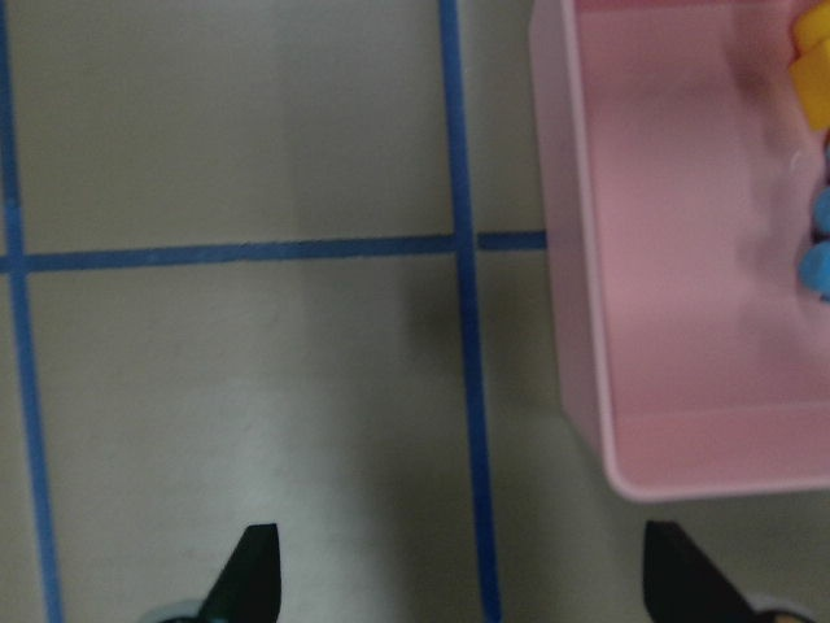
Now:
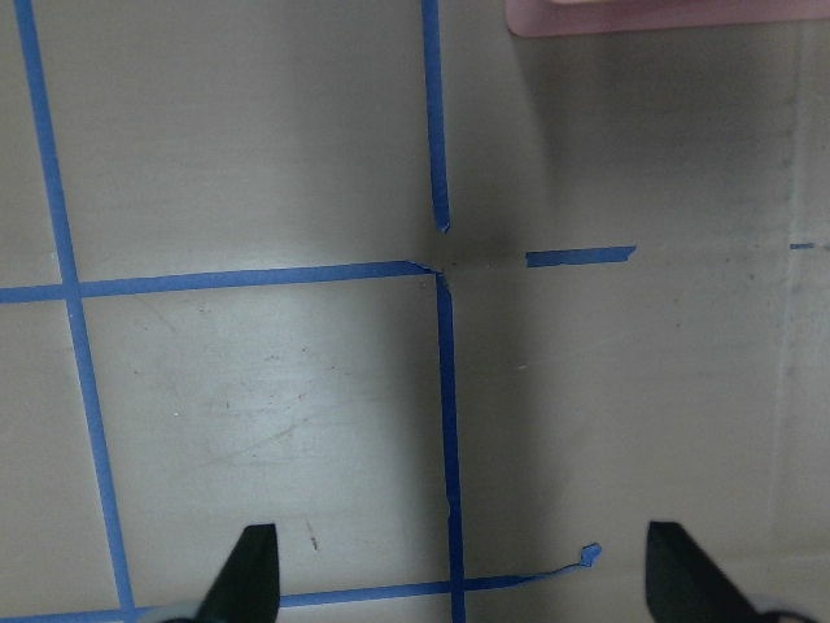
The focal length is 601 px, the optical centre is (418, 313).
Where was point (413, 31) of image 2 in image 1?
[452, 407]
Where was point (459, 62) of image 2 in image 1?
[505, 440]
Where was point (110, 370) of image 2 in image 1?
out of view
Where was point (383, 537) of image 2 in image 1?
out of view
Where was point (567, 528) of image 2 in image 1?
out of view
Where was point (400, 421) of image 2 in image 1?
out of view
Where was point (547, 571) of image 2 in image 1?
out of view
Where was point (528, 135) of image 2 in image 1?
[585, 519]
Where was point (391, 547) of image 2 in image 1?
out of view
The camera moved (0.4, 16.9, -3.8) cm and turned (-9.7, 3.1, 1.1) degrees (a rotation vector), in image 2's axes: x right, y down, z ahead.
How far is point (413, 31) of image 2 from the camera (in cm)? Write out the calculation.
Same point in image 1: (452, 407)
Lens distortion: small
Corrected for the turn = (452, 407) rotated by (9.7, -3.1, -1.1) degrees = (420, 304)
Disparity in y = 304 - 31 = 273 px
Pixels from centre = 304 - 313 = -9 px
Depth = (focal length * move down - pixels from centre * move ahead) / disparity = (601 * 16.9 - (-9) * (-3.8)) / 273 = (10156.9 - 34.2) / 273 = 10122.7 / 273 = 37.1 cm
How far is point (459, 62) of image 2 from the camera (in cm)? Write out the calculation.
Same point in image 1: (505, 440)
Lens distortion: small
Corrected for the turn = (505, 440) rotated by (9.7, -3.1, -1.1) degrees = (472, 335)
Disparity in y = 335 - 62 = 273 px
Pixels from centre = 335 - 313 = 22 px
Depth = (focal length * move down - pixels from centre * move ahead) / disparity = (601 * 16.9 - 22 * (-3.8)) / 273 = (10156.9 - (-83.6)) / 273 = 10240.5 / 273 = 37.5 cm
